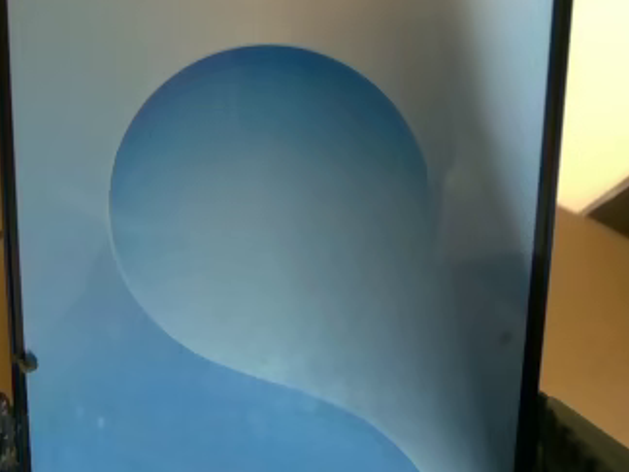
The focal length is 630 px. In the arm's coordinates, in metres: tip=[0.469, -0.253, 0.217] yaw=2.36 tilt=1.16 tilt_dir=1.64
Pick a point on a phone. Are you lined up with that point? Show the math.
Phone: pixel (282, 18)
Where the gripper would land, going straight down: (270, 429)
Error right in the image: about 0.040 m
Error up in the image: about 0.037 m
Image right, in the arm's axes = (cos(yaw), sin(yaw)) = (cos(2.36), sin(2.36)) = (-0.710, 0.704)
Image up, in the arm's axes = (-sin(yaw), cos(yaw)) = (-0.704, -0.710)
Move = error right * image right + error up * image up = 0.040 * (-0.710, 0.704) + 0.037 * (-0.704, -0.710) = (-0.054, 0.002) m
Goal = tip + move = (0.469, -0.253) + (-0.054, 0.002) = (0.415, -0.251) m
Distance to move = sqrt((-0.054)^2 + 0.002^2) = 0.054 m
Lined up (within 0.02 m)? 0.054 >= 0.02, so no
